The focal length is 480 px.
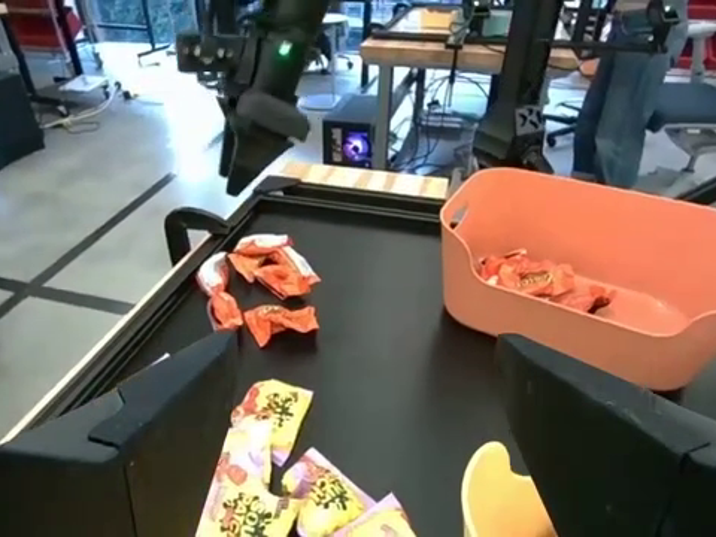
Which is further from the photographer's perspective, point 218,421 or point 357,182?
point 357,182

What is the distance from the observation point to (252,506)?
331mm

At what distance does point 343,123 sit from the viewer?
7.182ft

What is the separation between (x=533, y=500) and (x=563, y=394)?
0.270 m

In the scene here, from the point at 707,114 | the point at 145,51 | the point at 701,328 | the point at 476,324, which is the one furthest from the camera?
the point at 145,51

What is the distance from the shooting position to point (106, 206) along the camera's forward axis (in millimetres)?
2513

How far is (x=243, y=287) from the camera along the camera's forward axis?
580 millimetres

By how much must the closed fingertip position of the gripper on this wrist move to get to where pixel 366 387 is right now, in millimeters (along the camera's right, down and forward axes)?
(5, 93, 351)

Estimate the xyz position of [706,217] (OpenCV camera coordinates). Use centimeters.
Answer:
(34.4, -5.1, 50.1)

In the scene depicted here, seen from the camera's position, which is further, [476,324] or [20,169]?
[20,169]

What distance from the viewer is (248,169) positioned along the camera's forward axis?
0.412 metres

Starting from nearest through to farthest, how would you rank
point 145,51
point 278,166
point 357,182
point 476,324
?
point 476,324, point 357,182, point 278,166, point 145,51

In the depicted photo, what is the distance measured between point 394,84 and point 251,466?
1772 millimetres

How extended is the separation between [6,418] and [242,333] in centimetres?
134.2

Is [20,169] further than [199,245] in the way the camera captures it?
Yes

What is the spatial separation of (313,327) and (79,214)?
243.0cm

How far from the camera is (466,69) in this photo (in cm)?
177.3

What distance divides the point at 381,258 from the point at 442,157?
213.7cm

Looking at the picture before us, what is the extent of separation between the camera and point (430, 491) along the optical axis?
374 millimetres

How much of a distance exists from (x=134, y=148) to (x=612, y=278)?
329.1 centimetres

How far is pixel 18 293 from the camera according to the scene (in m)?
1.888

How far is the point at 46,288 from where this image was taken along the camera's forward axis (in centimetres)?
191.1

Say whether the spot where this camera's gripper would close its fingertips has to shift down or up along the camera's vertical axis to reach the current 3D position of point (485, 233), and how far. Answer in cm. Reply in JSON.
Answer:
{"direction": "up", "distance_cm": 6.3}

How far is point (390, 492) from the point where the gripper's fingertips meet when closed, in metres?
0.304

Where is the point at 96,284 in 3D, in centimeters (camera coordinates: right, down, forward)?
(-110.0, 6.5, 194.6)

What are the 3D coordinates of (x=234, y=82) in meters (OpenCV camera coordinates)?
(-0.102, -0.153, 0.391)

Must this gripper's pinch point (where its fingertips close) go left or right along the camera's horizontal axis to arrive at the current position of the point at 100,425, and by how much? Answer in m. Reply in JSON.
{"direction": "left", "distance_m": 0.036}
